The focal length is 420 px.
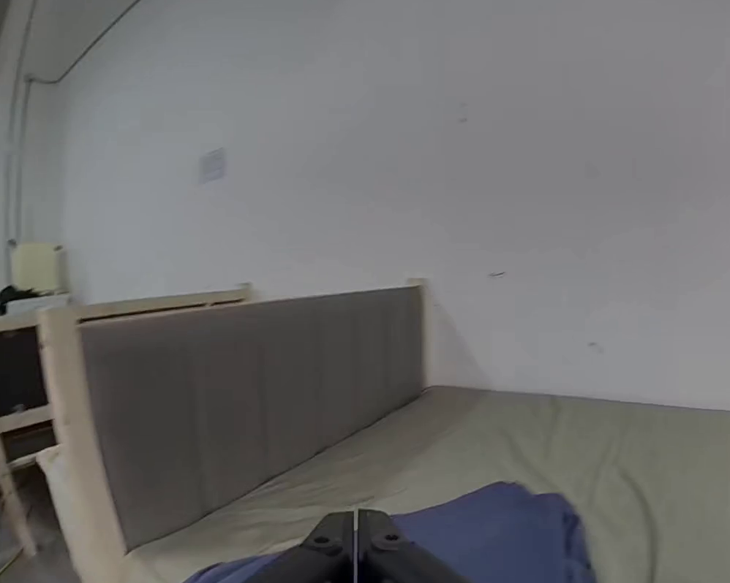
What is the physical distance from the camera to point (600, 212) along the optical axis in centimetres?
117.9

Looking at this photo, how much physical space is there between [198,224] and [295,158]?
72.1cm

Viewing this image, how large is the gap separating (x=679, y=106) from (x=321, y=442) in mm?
1463

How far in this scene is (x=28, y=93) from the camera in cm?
317.3

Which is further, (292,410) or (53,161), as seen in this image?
(53,161)

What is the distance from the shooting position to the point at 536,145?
1.268 meters

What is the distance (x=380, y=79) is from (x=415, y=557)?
171.9cm

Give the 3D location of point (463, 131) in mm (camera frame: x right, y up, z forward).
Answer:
(346, 570, 1390)

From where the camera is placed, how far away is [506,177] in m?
1.328

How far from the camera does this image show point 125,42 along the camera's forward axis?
2.576 m

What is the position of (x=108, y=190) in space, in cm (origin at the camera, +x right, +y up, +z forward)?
(-186.9, 80.0, 265.5)

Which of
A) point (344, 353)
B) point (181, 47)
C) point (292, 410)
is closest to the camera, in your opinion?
point (292, 410)

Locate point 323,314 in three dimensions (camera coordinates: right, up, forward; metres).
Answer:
(-0.093, -0.051, 0.937)

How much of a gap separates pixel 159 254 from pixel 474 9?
209.5cm

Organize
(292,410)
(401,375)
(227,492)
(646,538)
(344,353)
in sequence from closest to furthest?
1. (646,538)
2. (227,492)
3. (292,410)
4. (344,353)
5. (401,375)

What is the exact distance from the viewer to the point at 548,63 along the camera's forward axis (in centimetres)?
121.6

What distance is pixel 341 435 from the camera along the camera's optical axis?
3.175ft

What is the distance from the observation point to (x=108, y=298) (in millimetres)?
2729

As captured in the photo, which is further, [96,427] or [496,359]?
[496,359]

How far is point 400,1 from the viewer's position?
1.468 meters

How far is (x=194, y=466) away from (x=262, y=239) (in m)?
1.392

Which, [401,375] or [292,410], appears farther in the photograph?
[401,375]

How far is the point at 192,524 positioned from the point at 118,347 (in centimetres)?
32.3
